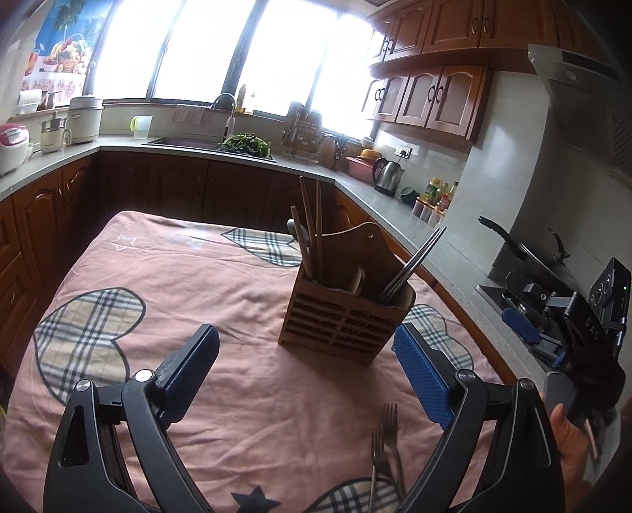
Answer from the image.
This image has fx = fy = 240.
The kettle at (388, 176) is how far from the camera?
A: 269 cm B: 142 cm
B

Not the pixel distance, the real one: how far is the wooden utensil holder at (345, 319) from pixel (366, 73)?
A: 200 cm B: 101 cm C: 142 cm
A

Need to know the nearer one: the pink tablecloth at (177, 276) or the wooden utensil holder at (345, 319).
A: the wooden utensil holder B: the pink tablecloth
A

